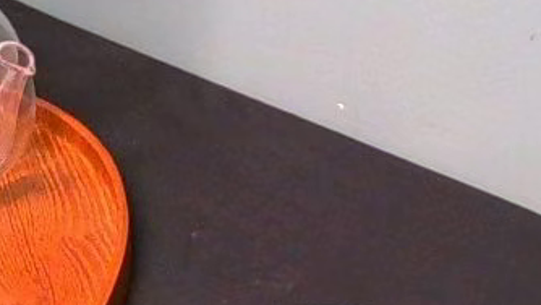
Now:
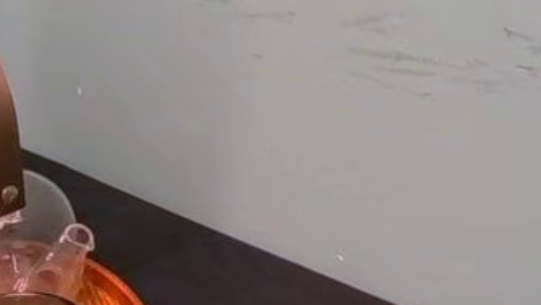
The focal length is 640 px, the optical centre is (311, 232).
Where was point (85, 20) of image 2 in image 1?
out of view
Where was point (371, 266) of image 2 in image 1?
[377, 116]
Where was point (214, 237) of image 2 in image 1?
[196, 84]
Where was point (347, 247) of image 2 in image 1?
[349, 93]
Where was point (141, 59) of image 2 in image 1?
out of view
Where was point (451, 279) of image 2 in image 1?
[469, 130]
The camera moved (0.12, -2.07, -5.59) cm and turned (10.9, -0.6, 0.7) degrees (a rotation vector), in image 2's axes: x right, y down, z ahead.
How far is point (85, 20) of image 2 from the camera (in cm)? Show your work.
Match in image 1: out of view, so can't triangulate
Estimated depth: about 55.3 cm
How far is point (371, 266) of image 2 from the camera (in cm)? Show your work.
Match in image 1: (377, 116)
Lens distortion: small
Corrected for the turn = (377, 116) rotated by (-10.9, 0.6, -0.7) degrees = (382, 238)
Disparity in y = 238 - 266 = -28 px
Pixels from centre = 238 - 232 = 6 px
Depth = (focal length * move down - pixels from centre * move ahead) / disparity = (640 * (-2.07) - 6 * (-5.59)) / (-28) = (-1324.8 - (-33.54)) / (-28) = -1291.26 / (-28) = 46.1 cm
